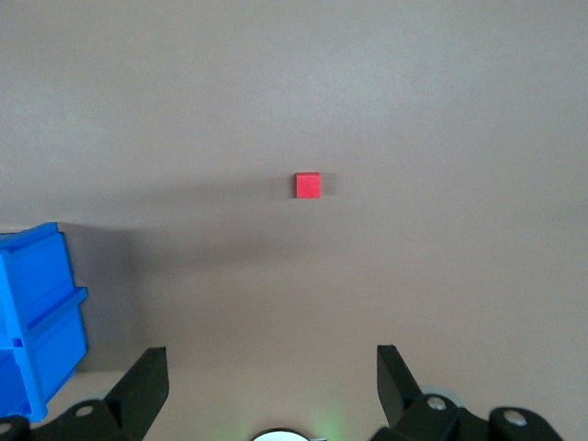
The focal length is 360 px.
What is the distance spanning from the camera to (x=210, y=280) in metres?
0.599

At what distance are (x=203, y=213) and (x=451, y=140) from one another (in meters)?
0.404

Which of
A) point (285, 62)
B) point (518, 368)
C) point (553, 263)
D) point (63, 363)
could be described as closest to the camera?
point (285, 62)

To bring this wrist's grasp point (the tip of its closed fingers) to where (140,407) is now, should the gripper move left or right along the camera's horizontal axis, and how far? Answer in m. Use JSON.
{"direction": "left", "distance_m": 0.043}

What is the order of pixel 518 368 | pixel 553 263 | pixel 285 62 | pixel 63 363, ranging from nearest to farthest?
1. pixel 285 62
2. pixel 63 363
3. pixel 553 263
4. pixel 518 368

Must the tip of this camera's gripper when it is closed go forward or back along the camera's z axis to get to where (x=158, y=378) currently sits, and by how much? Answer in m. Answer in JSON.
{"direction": "back", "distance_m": 0.023}

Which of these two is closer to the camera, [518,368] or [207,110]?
[207,110]

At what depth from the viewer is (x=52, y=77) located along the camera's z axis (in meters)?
0.514

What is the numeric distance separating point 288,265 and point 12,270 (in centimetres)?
37.6

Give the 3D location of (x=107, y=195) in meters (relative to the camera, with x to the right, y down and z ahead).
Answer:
(-0.299, -0.042, 0.559)

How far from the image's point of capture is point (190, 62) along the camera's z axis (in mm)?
512

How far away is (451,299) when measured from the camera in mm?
614

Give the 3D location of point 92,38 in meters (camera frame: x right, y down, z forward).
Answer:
(-0.290, -0.262, 0.502)

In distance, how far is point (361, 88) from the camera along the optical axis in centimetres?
52.4

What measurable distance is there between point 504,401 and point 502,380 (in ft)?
0.161

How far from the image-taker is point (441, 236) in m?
0.585

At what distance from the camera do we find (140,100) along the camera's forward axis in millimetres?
525

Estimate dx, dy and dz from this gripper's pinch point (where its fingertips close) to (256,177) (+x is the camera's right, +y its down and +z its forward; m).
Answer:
(-0.050, -0.129, 0.393)

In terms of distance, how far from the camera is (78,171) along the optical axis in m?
0.549

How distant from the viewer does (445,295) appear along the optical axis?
612 mm

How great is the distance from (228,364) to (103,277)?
0.264 meters

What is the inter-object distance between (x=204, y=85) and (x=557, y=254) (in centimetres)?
63.5

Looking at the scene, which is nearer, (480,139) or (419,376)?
(480,139)

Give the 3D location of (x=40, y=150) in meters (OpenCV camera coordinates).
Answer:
(-0.391, -0.110, 0.540)

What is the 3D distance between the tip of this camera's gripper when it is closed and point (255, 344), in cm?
49.6

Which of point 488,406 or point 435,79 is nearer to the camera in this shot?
point 435,79

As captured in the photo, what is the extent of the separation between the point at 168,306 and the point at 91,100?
347 millimetres
